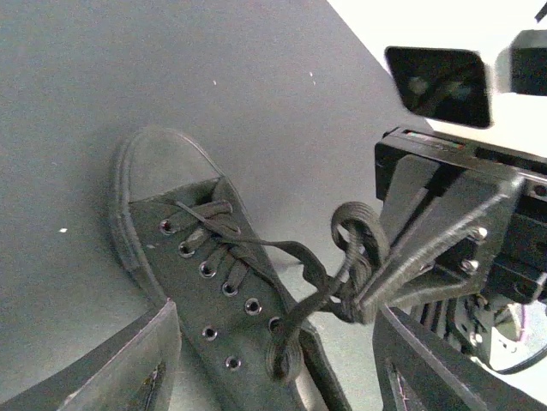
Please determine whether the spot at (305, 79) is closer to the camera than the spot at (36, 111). no
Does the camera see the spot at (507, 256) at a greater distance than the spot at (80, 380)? yes
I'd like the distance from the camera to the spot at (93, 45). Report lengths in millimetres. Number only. 267
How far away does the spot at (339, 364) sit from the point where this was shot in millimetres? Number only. 272
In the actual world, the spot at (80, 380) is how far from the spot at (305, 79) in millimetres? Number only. 426
